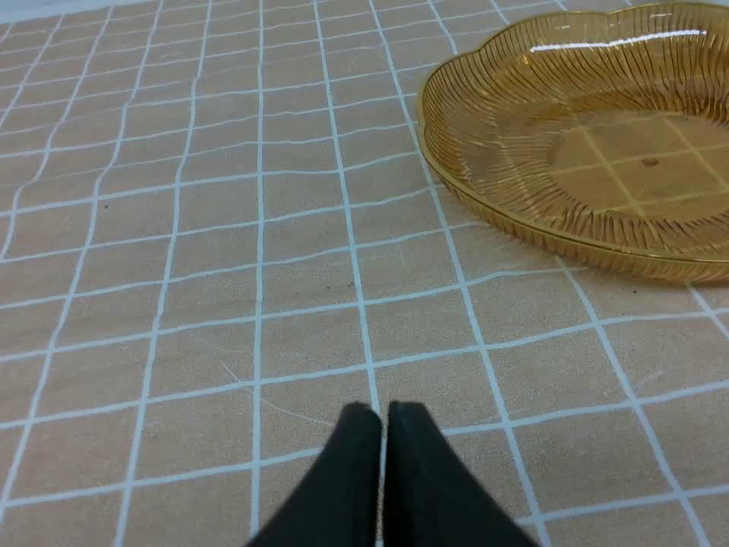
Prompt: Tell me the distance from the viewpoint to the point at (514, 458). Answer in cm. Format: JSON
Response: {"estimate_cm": 24.5}

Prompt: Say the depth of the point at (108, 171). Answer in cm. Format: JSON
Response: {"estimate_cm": 43.2}

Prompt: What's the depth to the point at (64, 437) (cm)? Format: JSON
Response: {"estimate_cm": 27.8}

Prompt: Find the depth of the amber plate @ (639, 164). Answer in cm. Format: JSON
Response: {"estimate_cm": 37.0}

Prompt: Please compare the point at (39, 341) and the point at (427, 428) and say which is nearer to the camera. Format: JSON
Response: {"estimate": "point at (427, 428)"}

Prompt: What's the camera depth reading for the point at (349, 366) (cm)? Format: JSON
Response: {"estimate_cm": 28.7}

